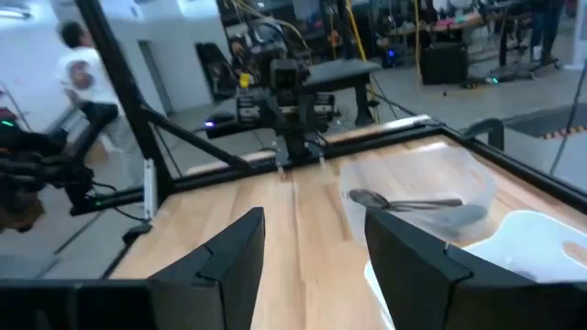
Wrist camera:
1. Need to know the nearer one: the spot at pixel (405, 294) or the spot at pixel (178, 74).
the spot at pixel (405, 294)
2. Depth comparison between the spot at pixel (159, 153) and the spot at pixel (464, 208): which is farther?
the spot at pixel (159, 153)
3. So which is further, the spot at pixel (135, 253) or the spot at pixel (48, 61)?
the spot at pixel (48, 61)
